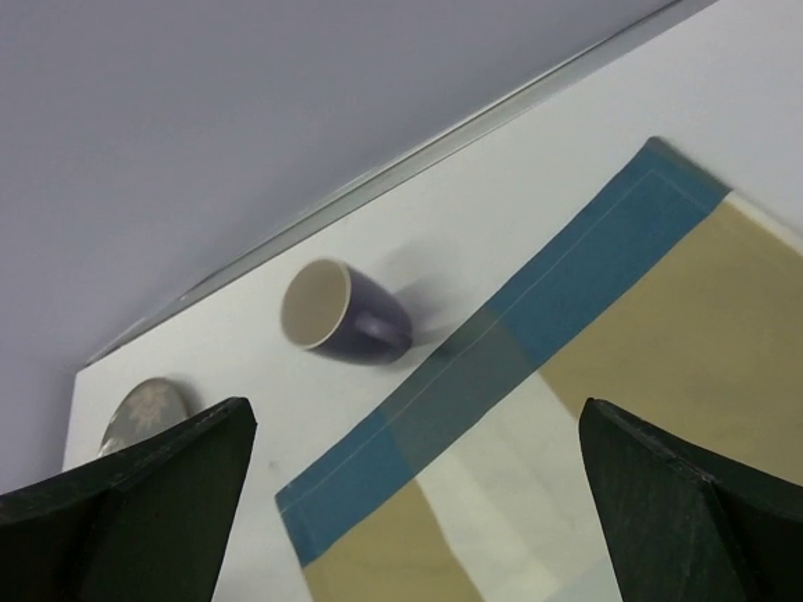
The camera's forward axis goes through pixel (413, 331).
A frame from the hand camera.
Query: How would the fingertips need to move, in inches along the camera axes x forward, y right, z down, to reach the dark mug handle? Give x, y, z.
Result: 11.1, -1.4, -1.1
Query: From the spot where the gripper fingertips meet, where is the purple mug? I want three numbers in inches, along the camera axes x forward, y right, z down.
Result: 12.1, -2.4, -1.3
